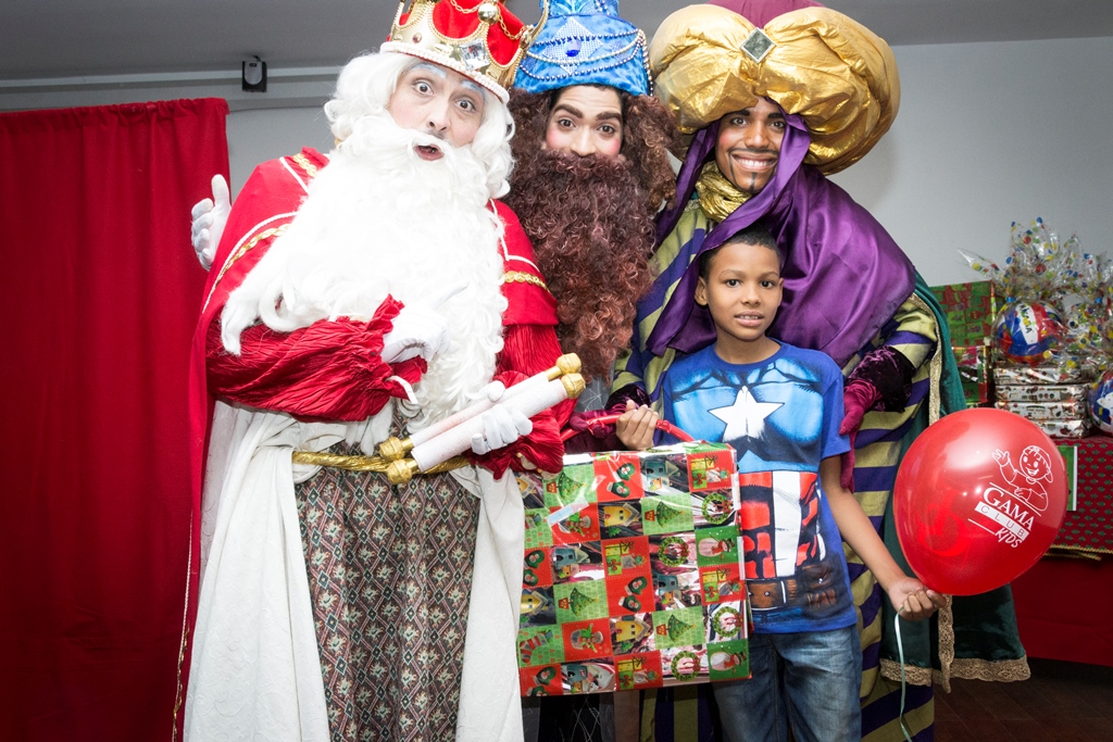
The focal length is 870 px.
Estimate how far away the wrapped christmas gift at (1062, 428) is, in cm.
405.1
